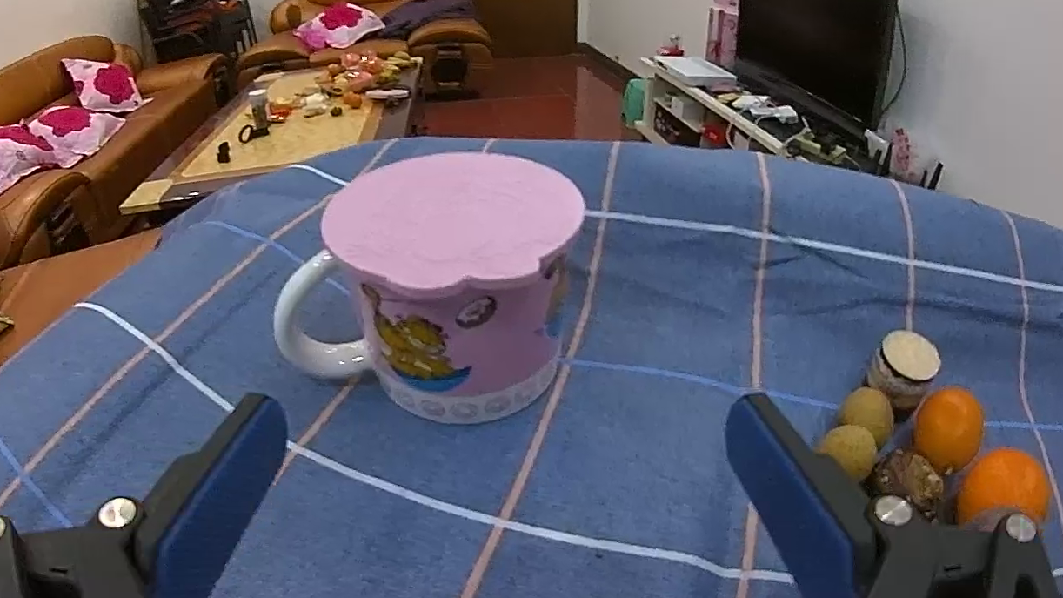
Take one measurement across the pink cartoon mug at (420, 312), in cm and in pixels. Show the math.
Physical span ≈ 11.5 cm
Opposite edges: (403, 409), (450, 152)
Apparent span = √((450 − 403)² + (409 − 152)²) = 261 px
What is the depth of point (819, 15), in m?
1.34
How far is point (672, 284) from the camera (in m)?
0.27
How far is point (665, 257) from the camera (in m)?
0.27
